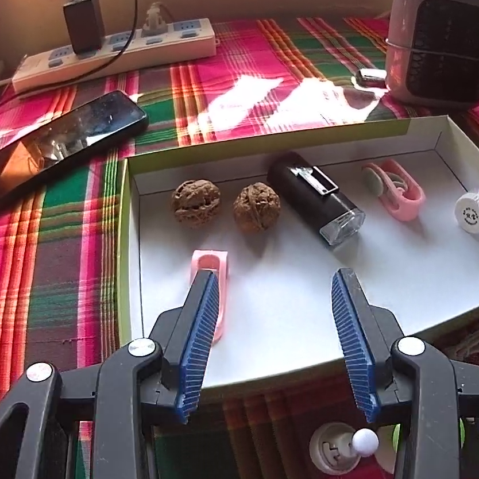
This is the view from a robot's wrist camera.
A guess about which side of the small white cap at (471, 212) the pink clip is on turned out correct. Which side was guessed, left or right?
left
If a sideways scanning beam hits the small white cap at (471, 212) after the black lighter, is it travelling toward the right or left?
right
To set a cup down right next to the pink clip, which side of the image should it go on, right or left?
right
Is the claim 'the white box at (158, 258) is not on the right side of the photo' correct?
yes
